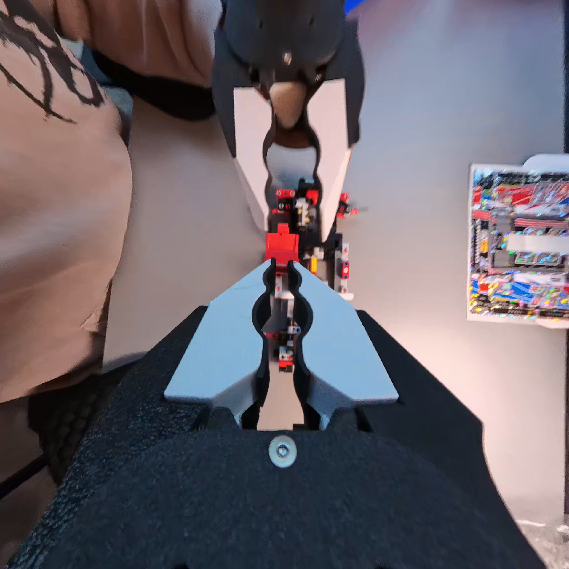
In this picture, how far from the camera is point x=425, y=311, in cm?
30.4 cm
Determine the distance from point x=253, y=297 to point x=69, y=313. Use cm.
27.8 cm
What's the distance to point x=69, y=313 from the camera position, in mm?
263 mm
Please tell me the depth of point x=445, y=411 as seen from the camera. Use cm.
6.1 cm
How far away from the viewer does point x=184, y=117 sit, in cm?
30.9 cm
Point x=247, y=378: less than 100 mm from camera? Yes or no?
Yes
